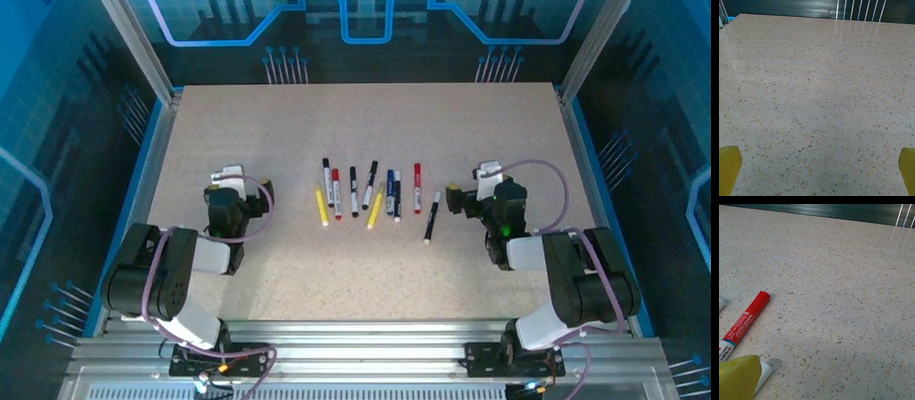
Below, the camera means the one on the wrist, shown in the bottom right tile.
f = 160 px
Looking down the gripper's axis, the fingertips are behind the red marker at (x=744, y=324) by 8 centimeters.
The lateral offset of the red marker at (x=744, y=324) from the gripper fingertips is 11 centimeters to the left.
